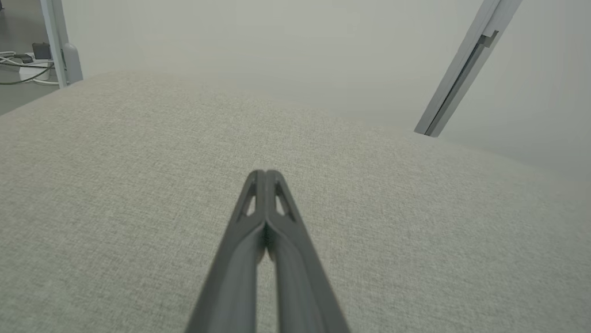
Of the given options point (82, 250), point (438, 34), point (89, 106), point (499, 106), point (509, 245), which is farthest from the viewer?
point (499, 106)

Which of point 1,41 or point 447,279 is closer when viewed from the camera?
point 447,279

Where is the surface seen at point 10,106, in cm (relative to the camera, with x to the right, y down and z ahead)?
(-97.1, -20.4, 85.8)

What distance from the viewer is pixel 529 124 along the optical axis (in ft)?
2.304

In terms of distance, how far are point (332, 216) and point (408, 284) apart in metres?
0.073

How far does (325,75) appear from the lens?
698mm

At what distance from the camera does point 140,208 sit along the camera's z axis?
0.207 m

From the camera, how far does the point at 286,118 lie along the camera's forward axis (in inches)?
15.11

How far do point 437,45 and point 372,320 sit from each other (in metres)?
0.630

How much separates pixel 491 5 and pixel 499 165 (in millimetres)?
383

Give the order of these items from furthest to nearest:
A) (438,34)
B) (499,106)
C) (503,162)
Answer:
(499,106) > (438,34) > (503,162)

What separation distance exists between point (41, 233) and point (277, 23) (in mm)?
616

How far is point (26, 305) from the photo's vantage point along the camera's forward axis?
14.3cm

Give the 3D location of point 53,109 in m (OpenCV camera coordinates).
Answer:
(-0.274, -0.064, 0.294)

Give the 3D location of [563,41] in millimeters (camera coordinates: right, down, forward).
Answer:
(552, -257, 594)

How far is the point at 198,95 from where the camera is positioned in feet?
1.289

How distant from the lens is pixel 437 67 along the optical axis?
2.146ft

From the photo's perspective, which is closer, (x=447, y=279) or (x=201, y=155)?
(x=447, y=279)

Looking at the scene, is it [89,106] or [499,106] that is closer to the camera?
[89,106]

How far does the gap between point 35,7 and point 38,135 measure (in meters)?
2.223

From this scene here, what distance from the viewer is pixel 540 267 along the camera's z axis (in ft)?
0.816

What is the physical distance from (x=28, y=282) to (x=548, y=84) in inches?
35.67

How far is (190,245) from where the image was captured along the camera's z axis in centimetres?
19.2
